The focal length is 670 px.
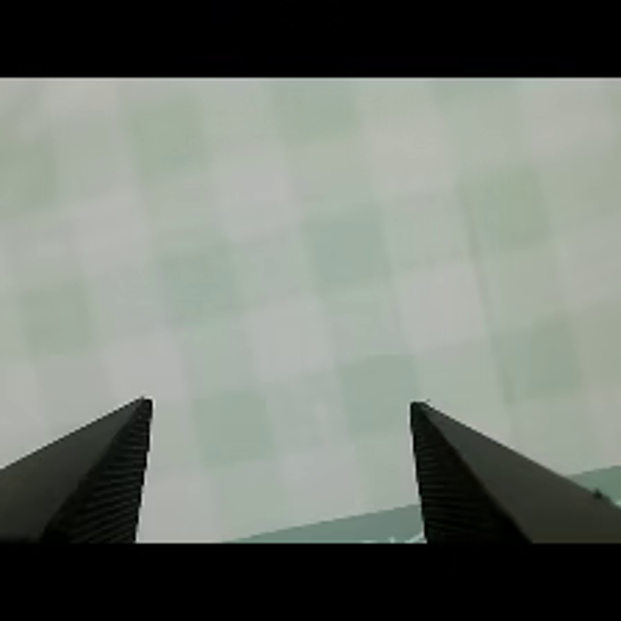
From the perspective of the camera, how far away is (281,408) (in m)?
0.34

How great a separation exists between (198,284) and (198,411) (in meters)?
0.07

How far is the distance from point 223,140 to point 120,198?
62 millimetres

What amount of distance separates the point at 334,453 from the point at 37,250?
7.45 inches

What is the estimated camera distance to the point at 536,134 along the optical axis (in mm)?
327

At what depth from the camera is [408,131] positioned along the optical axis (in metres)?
0.33

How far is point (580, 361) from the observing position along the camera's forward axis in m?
0.33

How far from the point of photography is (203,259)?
1.131ft

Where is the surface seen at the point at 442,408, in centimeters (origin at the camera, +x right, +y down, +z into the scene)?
(7.7, 4.4, 33.4)

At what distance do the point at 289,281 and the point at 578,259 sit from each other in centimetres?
14.2

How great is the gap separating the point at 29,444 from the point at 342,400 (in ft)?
0.56

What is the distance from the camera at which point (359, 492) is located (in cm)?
34.0

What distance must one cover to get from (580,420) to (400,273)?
0.12m

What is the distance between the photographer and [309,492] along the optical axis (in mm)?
343

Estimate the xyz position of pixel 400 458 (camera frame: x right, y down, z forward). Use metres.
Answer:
(0.057, 0.070, 0.338)

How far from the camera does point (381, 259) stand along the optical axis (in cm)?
33.5

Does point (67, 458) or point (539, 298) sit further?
point (539, 298)

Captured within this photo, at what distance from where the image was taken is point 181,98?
346 millimetres

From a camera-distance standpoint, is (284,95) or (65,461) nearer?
(65,461)

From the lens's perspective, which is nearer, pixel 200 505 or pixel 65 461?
pixel 65 461

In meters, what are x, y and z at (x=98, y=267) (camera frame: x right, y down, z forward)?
(-0.100, -0.028, 0.351)
